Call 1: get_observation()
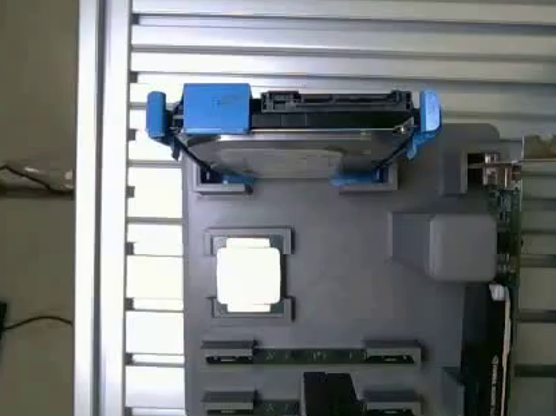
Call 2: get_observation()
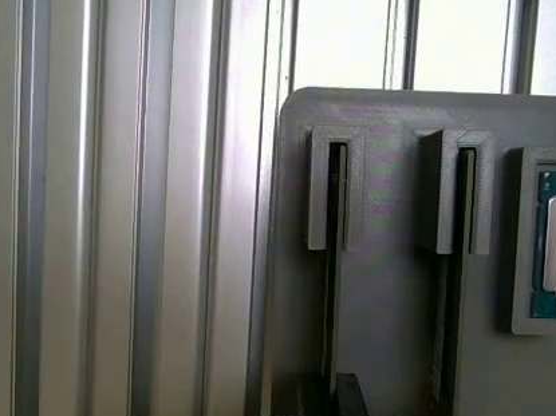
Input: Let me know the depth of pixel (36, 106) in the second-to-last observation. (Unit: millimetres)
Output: About 1302 mm.
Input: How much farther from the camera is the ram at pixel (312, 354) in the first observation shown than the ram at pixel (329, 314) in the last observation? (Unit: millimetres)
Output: 196 mm.
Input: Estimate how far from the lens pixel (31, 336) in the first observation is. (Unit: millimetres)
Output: About 1254 mm.
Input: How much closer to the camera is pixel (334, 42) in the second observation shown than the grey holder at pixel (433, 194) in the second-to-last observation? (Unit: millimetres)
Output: 181 mm.
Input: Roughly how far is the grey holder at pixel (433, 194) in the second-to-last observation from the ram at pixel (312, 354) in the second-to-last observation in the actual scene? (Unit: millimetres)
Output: About 136 mm.
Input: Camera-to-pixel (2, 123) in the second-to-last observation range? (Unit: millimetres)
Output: About 1308 mm.
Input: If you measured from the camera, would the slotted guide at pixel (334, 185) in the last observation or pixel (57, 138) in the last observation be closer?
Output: The slotted guide at pixel (334, 185) in the last observation.
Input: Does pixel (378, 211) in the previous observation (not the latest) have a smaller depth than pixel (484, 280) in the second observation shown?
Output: No.
